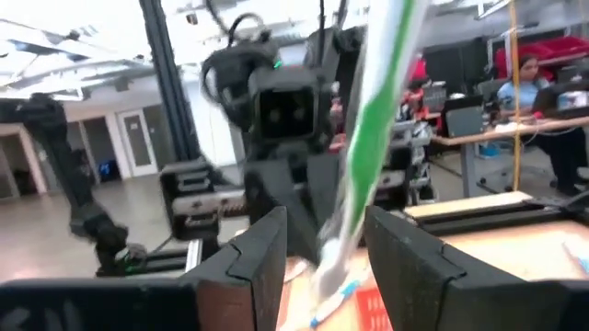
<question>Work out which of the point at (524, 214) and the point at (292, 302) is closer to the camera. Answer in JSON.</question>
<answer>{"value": "point at (292, 302)"}</answer>
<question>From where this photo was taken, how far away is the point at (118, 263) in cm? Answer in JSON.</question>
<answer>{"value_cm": 67.0}</answer>
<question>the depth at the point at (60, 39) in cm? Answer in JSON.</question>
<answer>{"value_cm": 370.4}</answer>
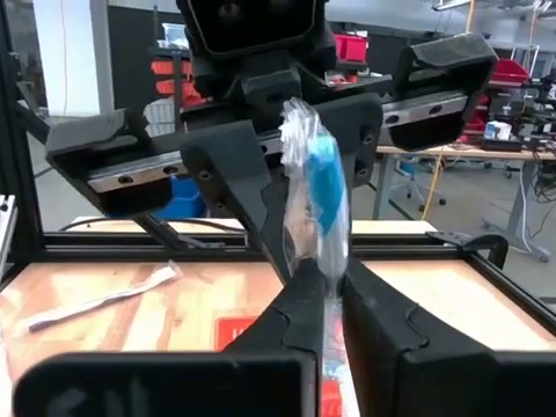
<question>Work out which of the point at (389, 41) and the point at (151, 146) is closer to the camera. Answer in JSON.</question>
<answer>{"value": "point at (151, 146)"}</answer>
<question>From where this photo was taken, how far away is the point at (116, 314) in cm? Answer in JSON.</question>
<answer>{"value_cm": 46.9}</answer>
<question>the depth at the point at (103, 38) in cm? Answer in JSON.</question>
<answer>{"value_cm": 467.5}</answer>
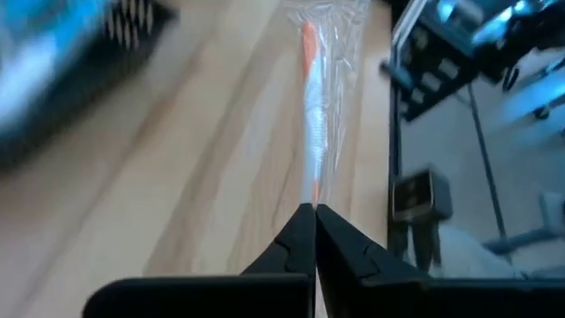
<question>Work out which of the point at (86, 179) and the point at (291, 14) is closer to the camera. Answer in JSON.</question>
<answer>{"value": "point at (86, 179)"}</answer>
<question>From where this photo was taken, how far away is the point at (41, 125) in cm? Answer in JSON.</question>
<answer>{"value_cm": 17.1}</answer>
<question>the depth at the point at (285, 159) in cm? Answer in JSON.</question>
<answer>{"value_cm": 26.2}</answer>
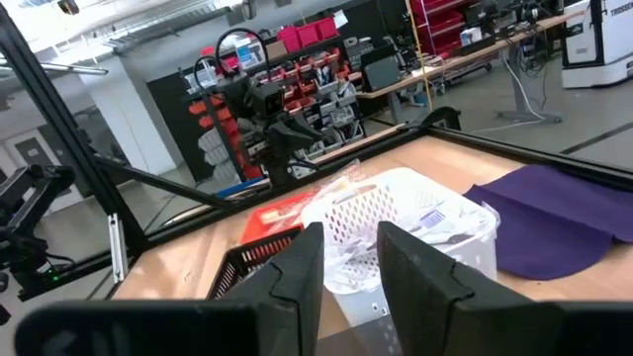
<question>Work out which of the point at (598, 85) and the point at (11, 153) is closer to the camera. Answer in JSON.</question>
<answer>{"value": "point at (598, 85)"}</answer>
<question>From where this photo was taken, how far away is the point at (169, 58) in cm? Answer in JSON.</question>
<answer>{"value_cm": 469.3}</answer>
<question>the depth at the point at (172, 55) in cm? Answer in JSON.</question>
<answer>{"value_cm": 468.8}</answer>
